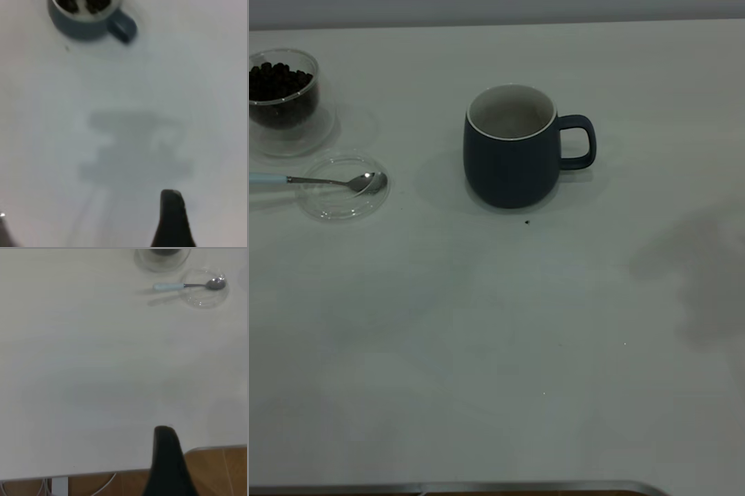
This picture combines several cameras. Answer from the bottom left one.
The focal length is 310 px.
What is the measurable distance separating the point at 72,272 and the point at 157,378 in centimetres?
26.7

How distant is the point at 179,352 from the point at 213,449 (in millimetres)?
164

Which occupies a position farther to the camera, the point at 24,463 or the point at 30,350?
the point at 30,350

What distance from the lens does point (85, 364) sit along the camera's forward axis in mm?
519

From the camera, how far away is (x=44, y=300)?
574mm

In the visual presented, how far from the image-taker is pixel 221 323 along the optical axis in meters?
0.560

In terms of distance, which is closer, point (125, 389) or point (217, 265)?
point (125, 389)

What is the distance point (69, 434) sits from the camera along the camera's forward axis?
1.539 feet

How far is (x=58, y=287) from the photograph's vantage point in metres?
0.587

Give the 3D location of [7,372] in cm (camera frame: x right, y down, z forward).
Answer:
(-18.9, 0.0, 51.0)

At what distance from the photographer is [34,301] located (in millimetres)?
572

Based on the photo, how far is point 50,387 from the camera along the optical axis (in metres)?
0.500

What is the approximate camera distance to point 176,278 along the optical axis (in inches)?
23.71

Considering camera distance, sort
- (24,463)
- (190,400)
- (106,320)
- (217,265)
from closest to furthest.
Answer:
(24,463), (190,400), (106,320), (217,265)

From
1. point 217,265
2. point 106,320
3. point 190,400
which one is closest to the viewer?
point 190,400

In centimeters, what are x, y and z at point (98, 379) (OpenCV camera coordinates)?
(-4.0, 1.1, 50.8)

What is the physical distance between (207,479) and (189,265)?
92.1 centimetres

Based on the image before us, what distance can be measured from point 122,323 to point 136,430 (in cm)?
19.3

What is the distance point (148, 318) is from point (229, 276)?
0.181 metres

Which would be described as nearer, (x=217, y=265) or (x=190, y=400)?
(x=190, y=400)

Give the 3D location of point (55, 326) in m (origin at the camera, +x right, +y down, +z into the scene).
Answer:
(-0.119, -0.081, 0.550)

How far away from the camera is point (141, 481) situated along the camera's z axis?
124.1 centimetres

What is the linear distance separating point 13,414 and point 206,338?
340mm
